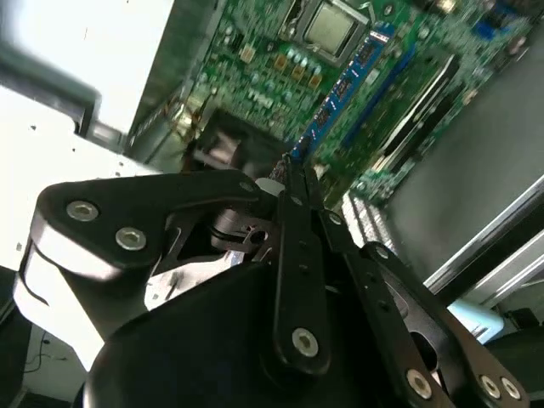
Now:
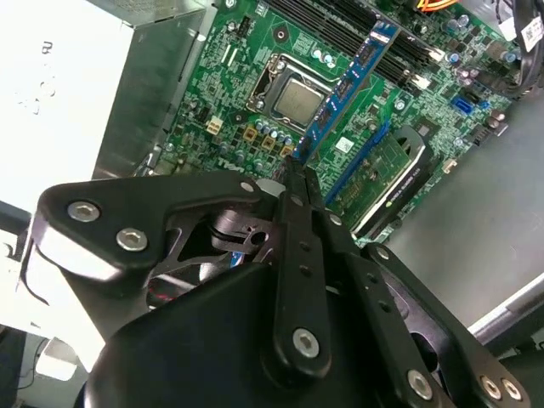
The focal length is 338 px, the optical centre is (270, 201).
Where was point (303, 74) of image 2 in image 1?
[333, 0]
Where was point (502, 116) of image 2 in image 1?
[522, 40]
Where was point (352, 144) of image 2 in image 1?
[377, 74]
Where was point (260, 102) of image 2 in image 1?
[292, 30]
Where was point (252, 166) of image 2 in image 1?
[280, 97]
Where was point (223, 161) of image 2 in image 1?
[253, 93]
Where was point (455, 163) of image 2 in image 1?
[475, 93]
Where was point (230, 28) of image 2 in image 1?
out of view
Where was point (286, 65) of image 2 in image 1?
out of view
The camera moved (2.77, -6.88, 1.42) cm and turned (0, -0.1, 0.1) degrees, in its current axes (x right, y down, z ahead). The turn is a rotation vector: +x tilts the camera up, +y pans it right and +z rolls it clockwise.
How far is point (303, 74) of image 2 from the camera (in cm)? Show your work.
Match in image 1: (333, 0)
Lens distortion: small
Corrected for the turn = (333, 0) rotated by (0, 0.1, -0.1) degrees = (333, 0)
Parallax in y = 0 - 74 = -74 px
Pixels from centre = 0 - 201 = -201 px
Depth = (focal length * move down - pixels from centre * move ahead) / parallax = (338 * (-6.88) - (-201) * 1.42) / (-74) = (-2325.44 - (-285.42)) / (-74) = -2040.02 / (-74) = 27.6 cm
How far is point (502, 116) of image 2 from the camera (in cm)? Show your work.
Match in image 1: (522, 40)
Lens distortion: small
Corrected for the turn = (522, 40) rotated by (0, 0.1, -0.1) degrees = (523, 39)
Parallax in y = 39 - 116 = -77 px
Pixels from centre = 39 - 201 = -162 px
Depth = (focal length * move down - pixels from centre * move ahead) / parallax = (338 * (-6.88) - (-162) * 1.42) / (-77) = (-2325.44 - (-230.04)) / (-77) = -2095.4 / (-77) = 27.2 cm
